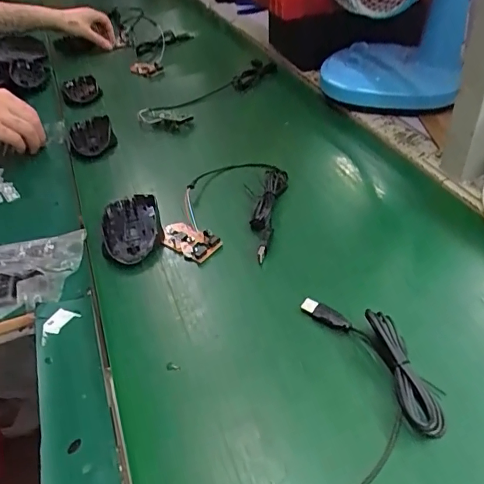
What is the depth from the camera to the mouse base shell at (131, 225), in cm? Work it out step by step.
Opposite edges: (135, 194), (135, 264)
True size across the line of sight ~ 7.8 cm
Size in the image = 264 - 194 = 70 px
Focal length ~ 460 px
Distance = focal length * true size / size in the image = 460 * 7.8 / 70 = 51.3 cm
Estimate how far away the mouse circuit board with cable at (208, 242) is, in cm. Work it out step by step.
Opposite edges: (163, 228), (273, 228)
True size across the line of sight ~ 12.4 cm
Size in the image = 273 - 163 = 110 px
Distance = focal length * true size / size in the image = 460 * 12.4 / 110 = 51.9 cm
